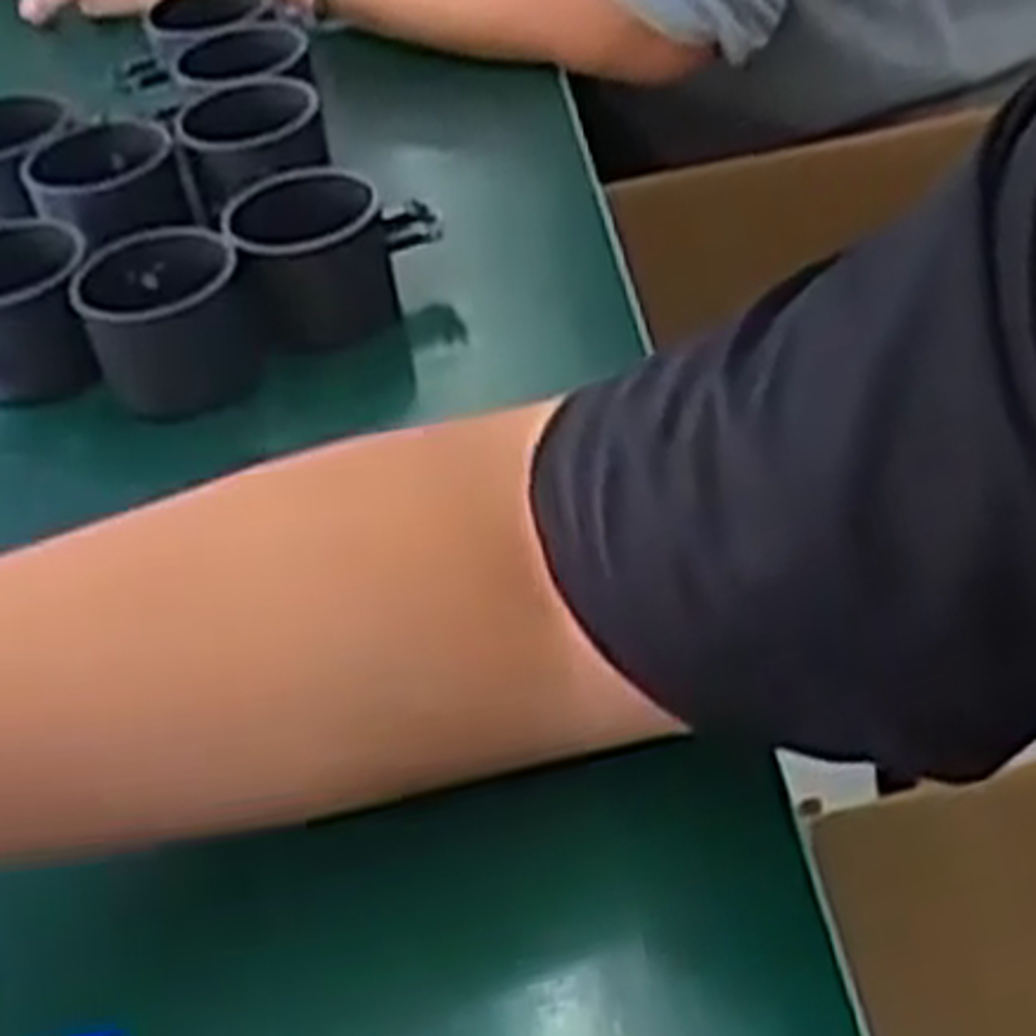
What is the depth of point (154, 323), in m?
0.648
